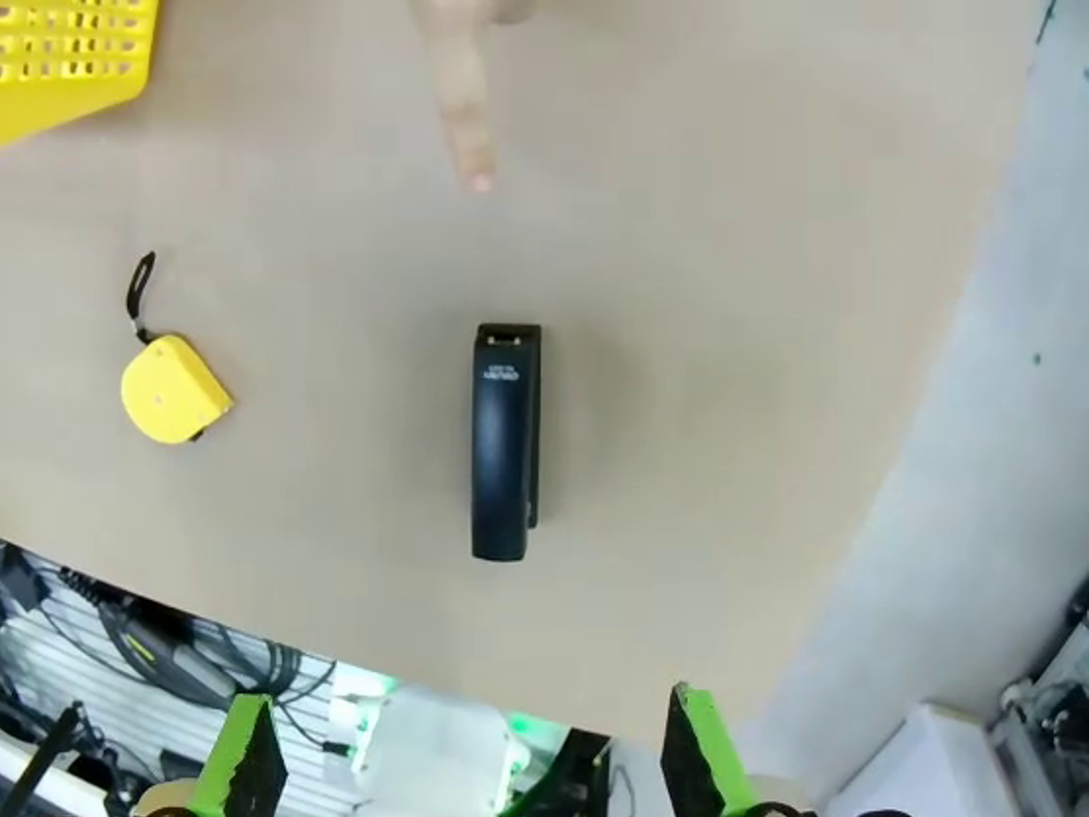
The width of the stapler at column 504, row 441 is 1.3 in.
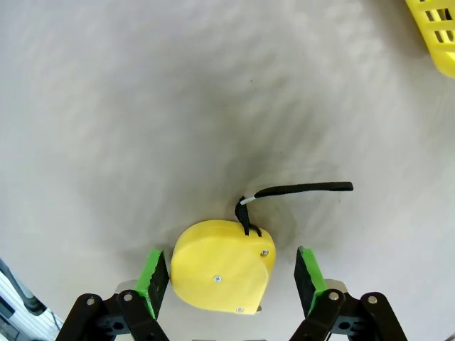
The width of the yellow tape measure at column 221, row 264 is 2.2 in.
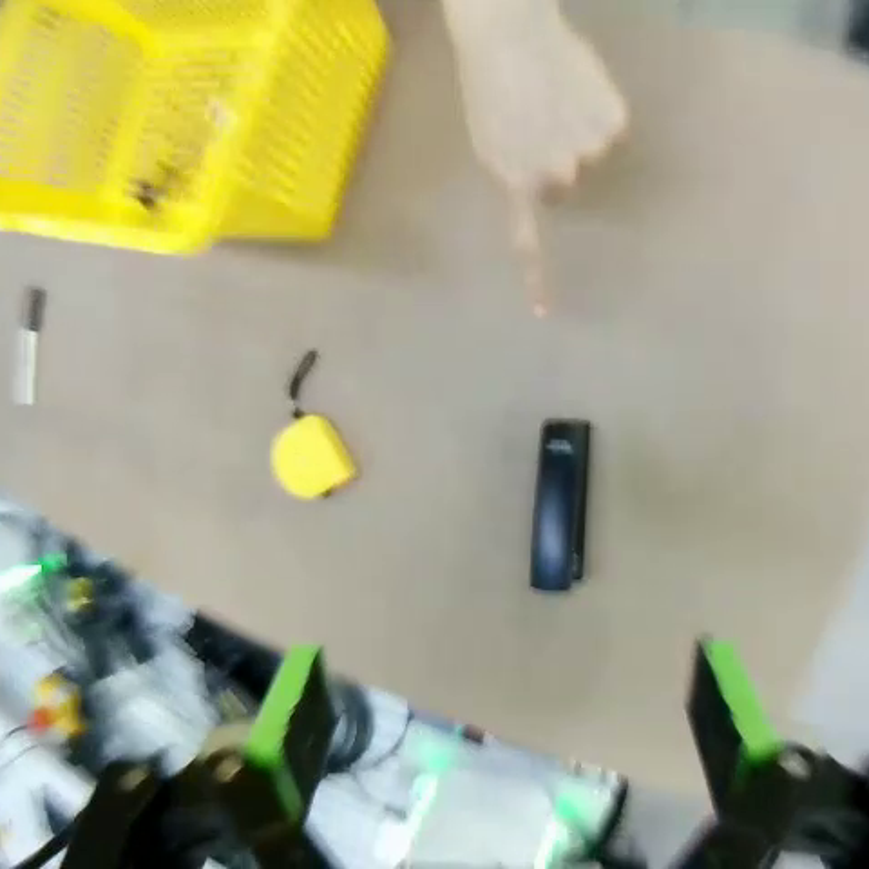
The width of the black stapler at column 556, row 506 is 1.3 in.
